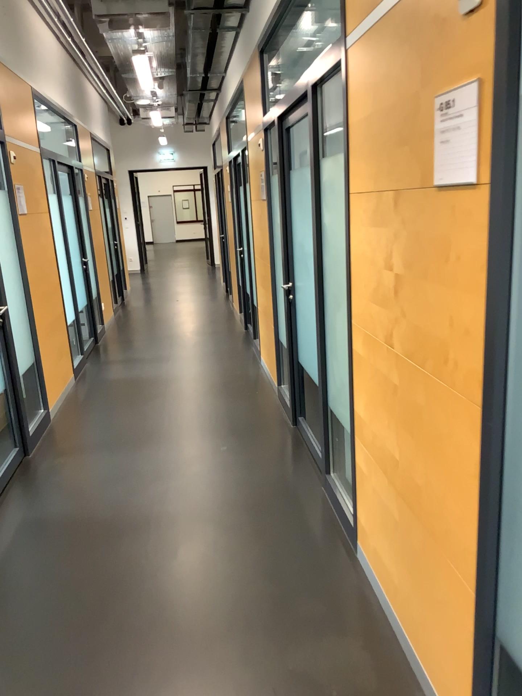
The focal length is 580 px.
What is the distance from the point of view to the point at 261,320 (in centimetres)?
496

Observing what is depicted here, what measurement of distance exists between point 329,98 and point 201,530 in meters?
2.26

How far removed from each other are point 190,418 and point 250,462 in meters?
0.91

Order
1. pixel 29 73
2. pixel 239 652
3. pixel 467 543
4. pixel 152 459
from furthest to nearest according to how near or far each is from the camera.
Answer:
pixel 29 73
pixel 152 459
pixel 239 652
pixel 467 543

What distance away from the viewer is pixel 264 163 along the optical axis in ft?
14.0

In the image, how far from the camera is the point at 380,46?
174cm

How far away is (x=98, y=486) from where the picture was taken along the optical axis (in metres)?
3.34

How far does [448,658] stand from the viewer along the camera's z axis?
1629 millimetres

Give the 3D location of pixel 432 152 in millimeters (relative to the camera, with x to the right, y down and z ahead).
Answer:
(425, -463, 1420)

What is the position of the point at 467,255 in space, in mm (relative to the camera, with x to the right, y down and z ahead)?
(472, -193, 1310)

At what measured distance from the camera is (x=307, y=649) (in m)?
2.06

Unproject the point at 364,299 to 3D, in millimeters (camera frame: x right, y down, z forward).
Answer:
(382, -151, 2109)

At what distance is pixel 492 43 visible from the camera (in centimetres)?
112

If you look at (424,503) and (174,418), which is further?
(174,418)

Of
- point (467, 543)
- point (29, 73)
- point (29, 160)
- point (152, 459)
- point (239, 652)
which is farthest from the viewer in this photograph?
point (29, 73)

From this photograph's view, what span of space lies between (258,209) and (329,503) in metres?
2.42

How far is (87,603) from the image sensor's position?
2.36m

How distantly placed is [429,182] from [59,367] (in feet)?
13.4

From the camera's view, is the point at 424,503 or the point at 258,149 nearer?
the point at 424,503

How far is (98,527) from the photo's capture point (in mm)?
2922

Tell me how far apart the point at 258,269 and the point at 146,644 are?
3130 millimetres

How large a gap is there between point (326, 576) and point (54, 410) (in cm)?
293

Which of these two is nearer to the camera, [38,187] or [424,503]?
[424,503]
